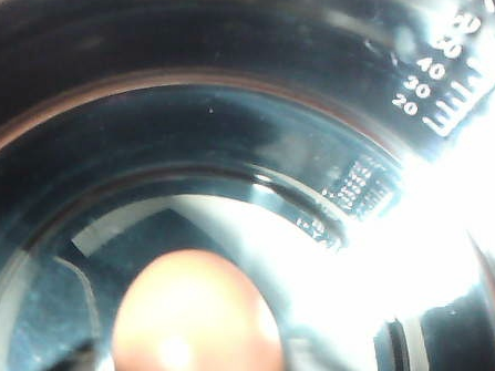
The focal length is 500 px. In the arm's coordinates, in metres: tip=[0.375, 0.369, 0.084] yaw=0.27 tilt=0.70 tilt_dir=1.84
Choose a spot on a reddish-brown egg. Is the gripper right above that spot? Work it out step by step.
Reddish-brown egg: at (198, 357)
Going straight down, the gripper lands at: (196, 350)
Gap right in the image ≈ 0.001 m
Gap up in the image ≈ -0.004 m
Image right, in the arm's axes = (cos(yaw), sin(yaw)) = (cos(0.27), sin(0.27)) = (0.964, 0.267)
Image up, in the arm's axes = (-sin(yaw), cos(yaw)) = (-0.267, 0.964)
Move = gap right × image right + gap up × image up = 0.001 × (0.964, 0.267) + (-0.004) × (-0.267, 0.964) = (0.002, -0.004) m
Goal = tip + move = (0.375, 0.369) + (0.002, -0.004) = (0.377, 0.365) m
Length of the move = √(0.002² + (-0.004)²) = 0.004 m
Lined up (within 0.02 m)? 0.004 < 0.02, so yes
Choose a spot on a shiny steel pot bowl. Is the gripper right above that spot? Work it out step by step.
Shiny steel pot bowl: at (365, 178)
Going straight down, the gripper lands at: (196, 350)
Gap right in the image ≈ 0.053 m
Gap up in the image ≈ 0.055 m
Image right, in the arm's axes = (cos(yaw), sin(yaw)) = (cos(0.27), sin(0.27)) = (0.964, 0.267)
Image up, in the arm's axes = (-sin(yaw), cos(yaw)) = (-0.267, 0.964)
Move = gap right × image right + gap up × image up = 0.053 × (0.964, 0.267) + 0.055 × (-0.267, 0.964) = (0.036, 0.067) m
Goal = tip + move = (0.375, 0.369) + (0.036, 0.067) = (0.411, 0.436) m
Length of the move = √(0.036² + 0.067²) = 0.076 m
Lined up (within 0.02 m)? 0.076 ≥ 0.02, so no
